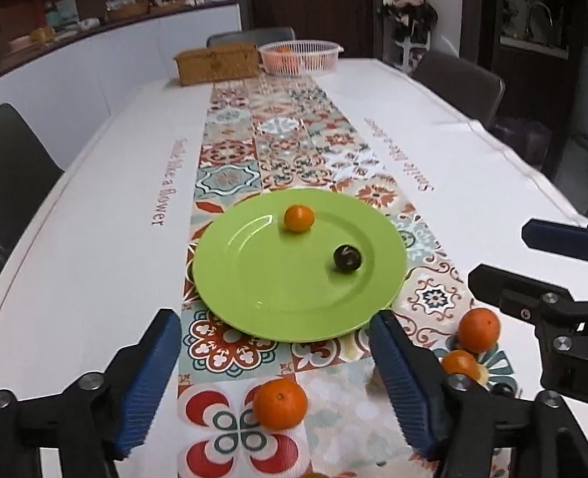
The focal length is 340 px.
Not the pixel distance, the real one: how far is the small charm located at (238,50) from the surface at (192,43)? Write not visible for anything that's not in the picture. not visible
Locate a dark round fruit with one point. Write not visible for anything that's not in the picture. (346,257)
At which pixel can you see a wicker box, and how far away, in cm? Write not visible for anything that's not in the picture. (216,64), 92.4 cm
